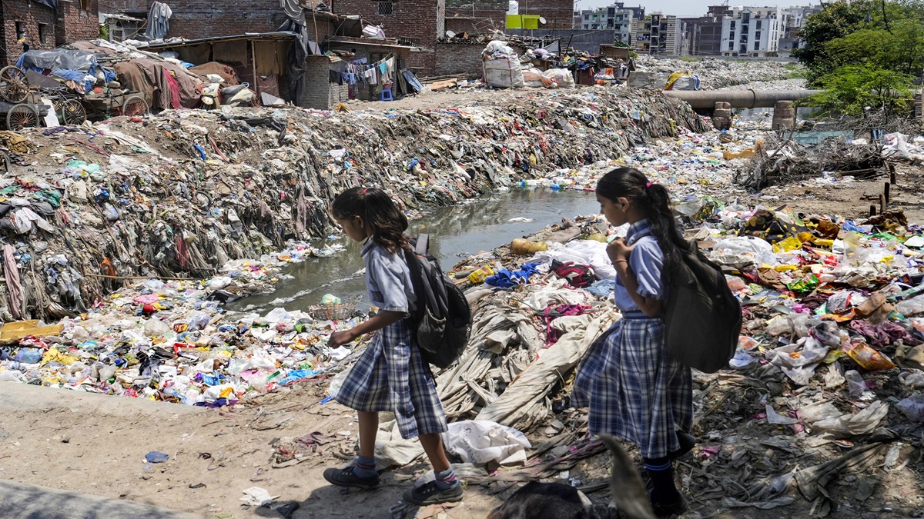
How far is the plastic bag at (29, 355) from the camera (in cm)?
579.7
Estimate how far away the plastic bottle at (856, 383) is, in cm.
356.8
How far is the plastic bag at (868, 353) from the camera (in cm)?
364.8
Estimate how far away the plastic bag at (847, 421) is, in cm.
315.8
